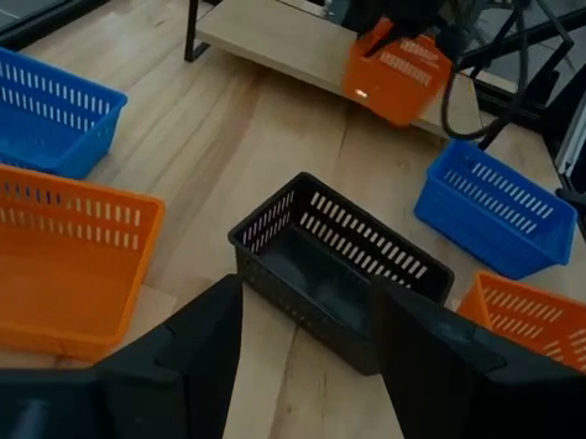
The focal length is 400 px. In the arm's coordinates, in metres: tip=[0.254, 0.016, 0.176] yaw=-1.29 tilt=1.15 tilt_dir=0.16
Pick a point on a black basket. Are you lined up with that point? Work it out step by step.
Black basket: at (339, 265)
Where the gripper would land, going straight down: below the picture
Gap right in the picture ~ 0.100 m
Gap up in the picture ~ 0.173 m
Picture right, in the arm's axes = (cos(yaw), sin(yaw)) = (cos(-1.29), sin(-1.29)) = (0.277, -0.961)
Picture up, in the arm's axes = (-sin(yaw), cos(yaw)) = (0.961, 0.277)
Move = gap right * picture right + gap up * picture up = 0.100 * (0.277, -0.961) + 0.173 * (0.961, 0.277) = (0.194, -0.048) m
New position = tip + move = (0.254, 0.016) + (0.194, -0.048) = (0.448, -0.032) m
Distance to move = sqrt(0.194**2 + (-0.048)**2) = 0.200 m
Lined up (within 0.02 m)? 0.200 >= 0.02, so no
